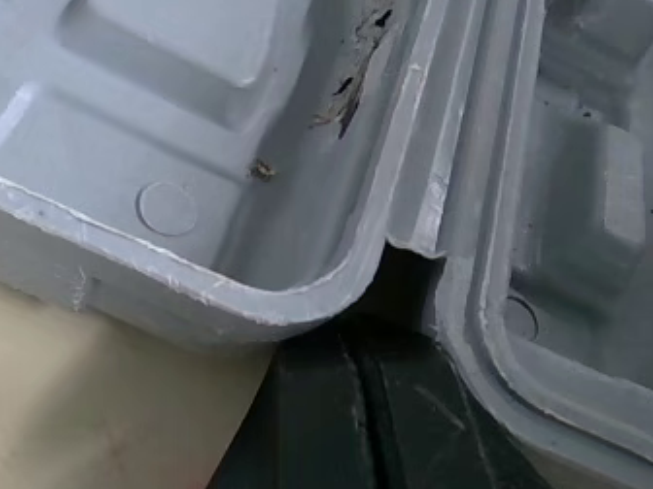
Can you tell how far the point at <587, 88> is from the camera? Around 0.141m.
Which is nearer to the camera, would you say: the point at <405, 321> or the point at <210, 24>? The point at <405, 321>, I think.
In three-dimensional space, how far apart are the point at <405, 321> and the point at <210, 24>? Best guess: 0.051m.
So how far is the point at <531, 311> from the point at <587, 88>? Roughly 0.053m in a straight line.
